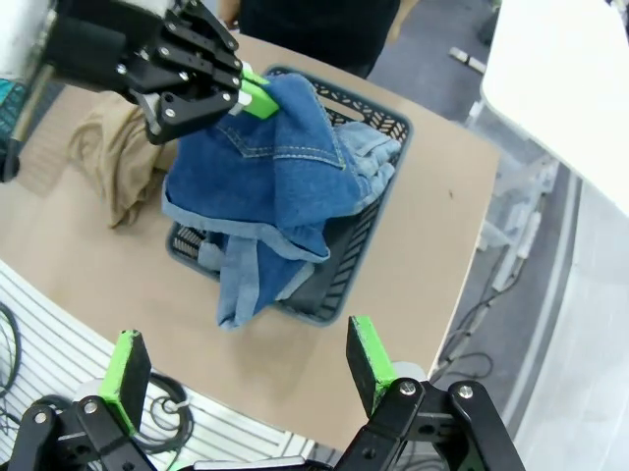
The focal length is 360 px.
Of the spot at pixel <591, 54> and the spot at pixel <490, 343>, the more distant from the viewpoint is the spot at pixel <490, 343>.
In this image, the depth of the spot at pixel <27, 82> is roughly 13.0 centimeters.
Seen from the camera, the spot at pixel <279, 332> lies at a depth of 50.7 centimeters.
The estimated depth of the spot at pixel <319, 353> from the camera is 50.7 centimeters.
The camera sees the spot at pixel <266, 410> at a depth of 48.4 centimeters.
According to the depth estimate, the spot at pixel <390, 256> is 54.3 centimeters from the camera.
